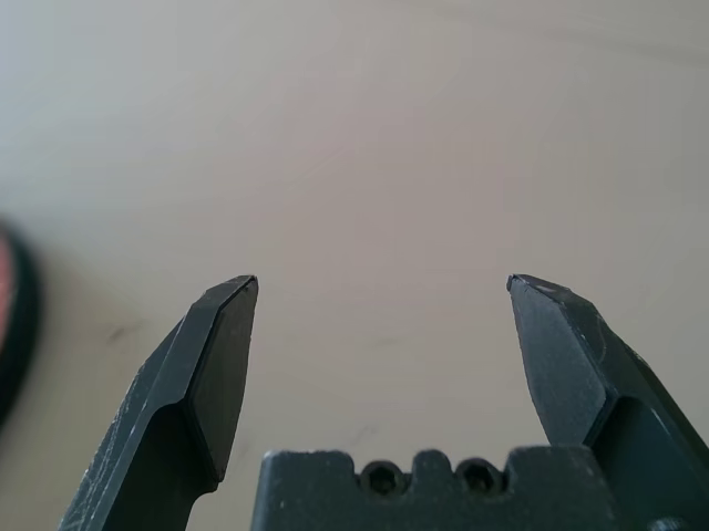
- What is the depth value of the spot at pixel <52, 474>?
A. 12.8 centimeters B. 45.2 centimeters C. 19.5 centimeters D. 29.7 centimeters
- C.
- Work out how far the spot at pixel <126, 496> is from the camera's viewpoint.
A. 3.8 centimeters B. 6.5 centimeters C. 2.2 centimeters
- B.
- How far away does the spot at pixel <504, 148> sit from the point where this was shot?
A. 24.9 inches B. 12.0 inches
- B.
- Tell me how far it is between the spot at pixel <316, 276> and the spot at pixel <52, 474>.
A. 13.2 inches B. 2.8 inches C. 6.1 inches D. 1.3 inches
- C.
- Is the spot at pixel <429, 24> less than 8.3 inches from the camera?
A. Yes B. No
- B.
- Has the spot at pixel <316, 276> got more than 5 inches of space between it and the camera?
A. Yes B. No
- A.
